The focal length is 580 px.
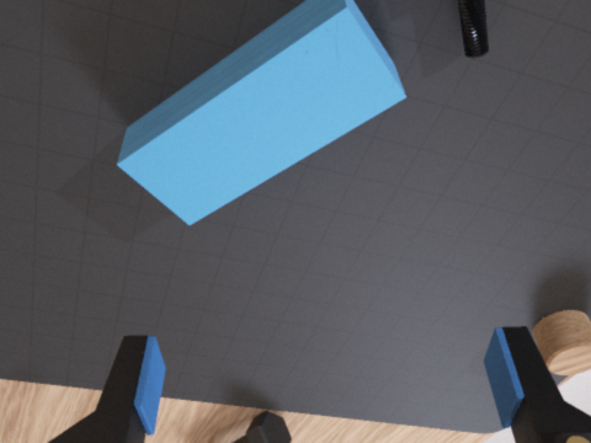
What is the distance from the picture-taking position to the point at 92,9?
0.180 metres

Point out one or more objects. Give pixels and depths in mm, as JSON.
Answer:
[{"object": "block", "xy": [262, 108], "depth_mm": 183}, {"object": "cylinder", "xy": [568, 342], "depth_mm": 289}]

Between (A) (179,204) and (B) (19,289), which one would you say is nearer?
(A) (179,204)

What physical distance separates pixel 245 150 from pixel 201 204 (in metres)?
0.029

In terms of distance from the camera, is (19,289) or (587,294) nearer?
(19,289)

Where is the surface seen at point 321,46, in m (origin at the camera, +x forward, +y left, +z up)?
(0.169, -0.008, 0.051)

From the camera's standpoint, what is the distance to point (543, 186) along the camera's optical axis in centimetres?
24.2

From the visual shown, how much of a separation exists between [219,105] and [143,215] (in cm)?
7.9

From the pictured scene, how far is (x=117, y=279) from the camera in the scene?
0.267 metres

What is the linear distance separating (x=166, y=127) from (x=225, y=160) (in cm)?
2.2

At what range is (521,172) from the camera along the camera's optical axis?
236 millimetres

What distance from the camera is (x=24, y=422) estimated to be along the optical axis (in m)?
0.352

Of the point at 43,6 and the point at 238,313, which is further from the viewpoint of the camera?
the point at 238,313

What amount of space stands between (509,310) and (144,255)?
186mm

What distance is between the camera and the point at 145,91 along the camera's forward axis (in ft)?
0.658

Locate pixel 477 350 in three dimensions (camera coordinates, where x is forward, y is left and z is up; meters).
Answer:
(0.324, -0.102, -0.072)

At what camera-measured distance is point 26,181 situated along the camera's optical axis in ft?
0.736

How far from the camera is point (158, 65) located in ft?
0.637
